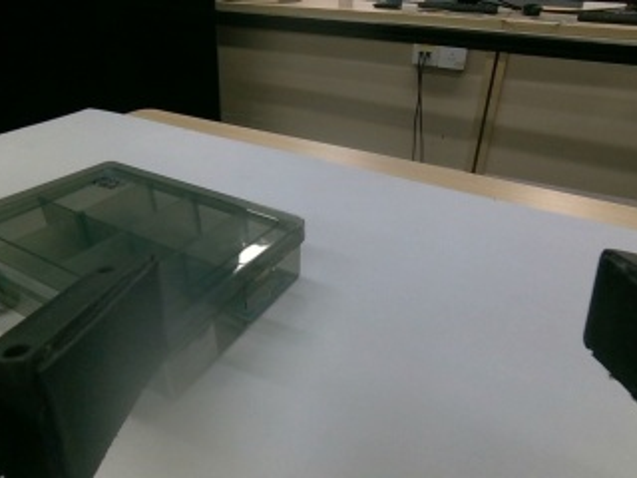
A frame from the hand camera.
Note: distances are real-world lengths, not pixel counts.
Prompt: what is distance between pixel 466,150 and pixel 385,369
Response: 56.9 in

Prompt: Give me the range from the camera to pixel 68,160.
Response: 19.3 in

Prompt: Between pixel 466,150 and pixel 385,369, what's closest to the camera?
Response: Pixel 385,369

